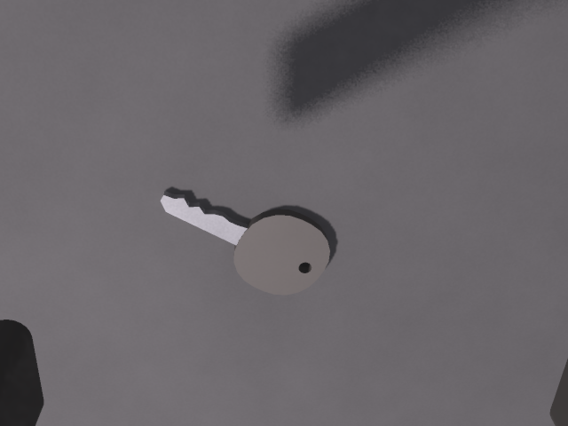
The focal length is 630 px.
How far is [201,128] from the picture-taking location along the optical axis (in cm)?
16.9

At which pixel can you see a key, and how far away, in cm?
(264,244), 18.5 cm

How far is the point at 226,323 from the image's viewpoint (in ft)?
0.669

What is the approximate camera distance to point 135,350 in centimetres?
20.7

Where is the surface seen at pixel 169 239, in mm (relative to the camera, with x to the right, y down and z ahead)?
(-34, 8, 187)

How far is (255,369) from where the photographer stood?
214 mm

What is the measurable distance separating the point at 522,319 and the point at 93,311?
0.139 meters

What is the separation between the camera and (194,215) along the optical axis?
0.179m

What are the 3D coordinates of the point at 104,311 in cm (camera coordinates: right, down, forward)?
(-5.8, 3.2, 19.9)

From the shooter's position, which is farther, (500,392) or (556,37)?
(500,392)

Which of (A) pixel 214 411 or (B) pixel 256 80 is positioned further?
(A) pixel 214 411

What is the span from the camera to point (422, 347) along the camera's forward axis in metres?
0.213

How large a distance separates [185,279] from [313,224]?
44 millimetres

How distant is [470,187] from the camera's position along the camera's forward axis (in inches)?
7.22

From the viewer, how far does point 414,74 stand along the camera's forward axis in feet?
0.543

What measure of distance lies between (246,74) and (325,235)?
0.053 m

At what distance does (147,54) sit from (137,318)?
8.7 centimetres
